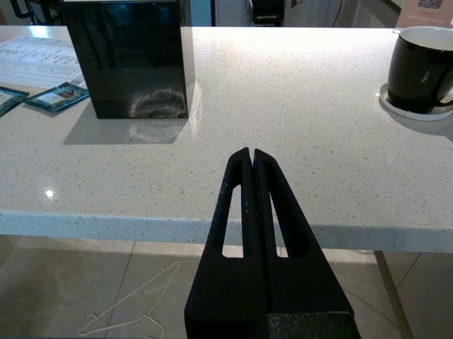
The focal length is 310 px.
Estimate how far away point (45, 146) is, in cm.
41.7
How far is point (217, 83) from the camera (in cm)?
54.2
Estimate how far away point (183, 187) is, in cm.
35.4
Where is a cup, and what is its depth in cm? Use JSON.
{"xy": [434, 49], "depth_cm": 38.6}
